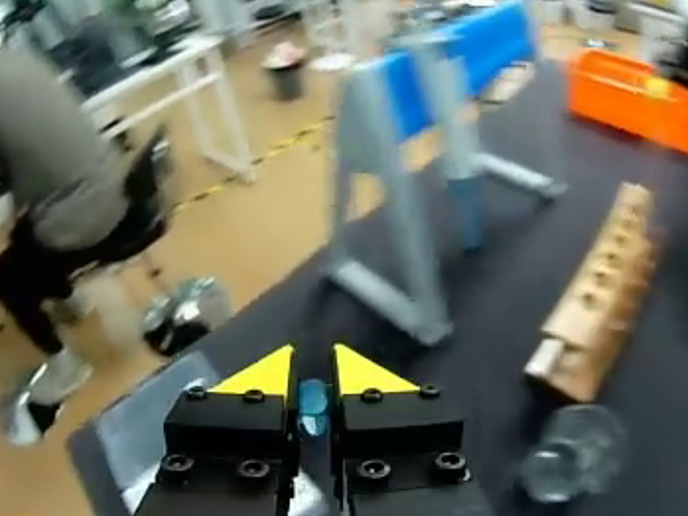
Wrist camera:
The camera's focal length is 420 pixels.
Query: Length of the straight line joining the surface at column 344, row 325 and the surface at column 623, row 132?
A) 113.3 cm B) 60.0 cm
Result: B)
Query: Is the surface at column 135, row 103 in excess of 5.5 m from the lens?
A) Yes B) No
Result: B)
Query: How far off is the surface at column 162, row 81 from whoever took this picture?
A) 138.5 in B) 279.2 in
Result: A)
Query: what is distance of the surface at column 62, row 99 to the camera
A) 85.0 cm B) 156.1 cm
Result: A)
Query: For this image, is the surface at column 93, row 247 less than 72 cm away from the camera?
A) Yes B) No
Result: B)
